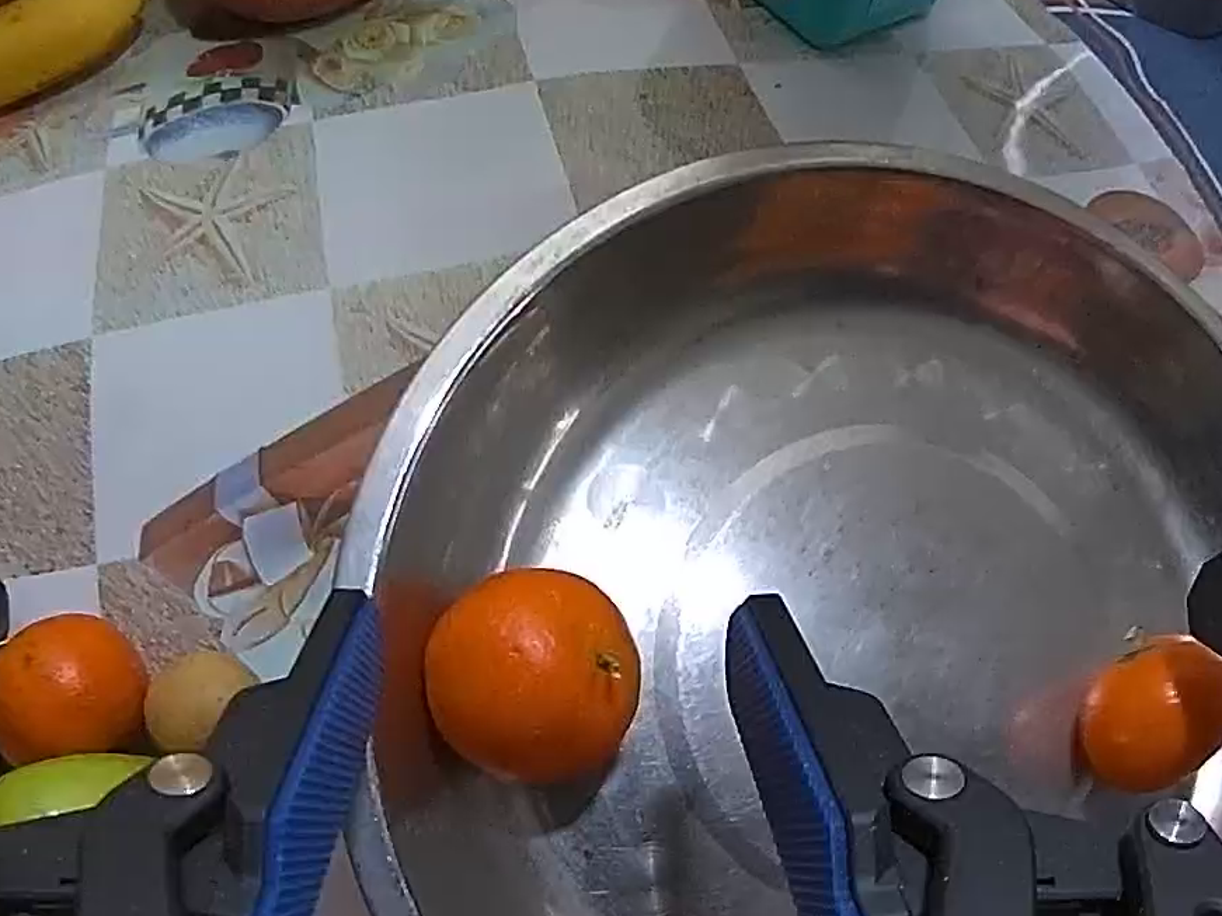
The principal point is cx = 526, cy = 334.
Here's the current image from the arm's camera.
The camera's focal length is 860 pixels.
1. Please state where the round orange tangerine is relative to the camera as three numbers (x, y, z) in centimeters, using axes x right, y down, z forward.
-0.2, 4.9, 13.9
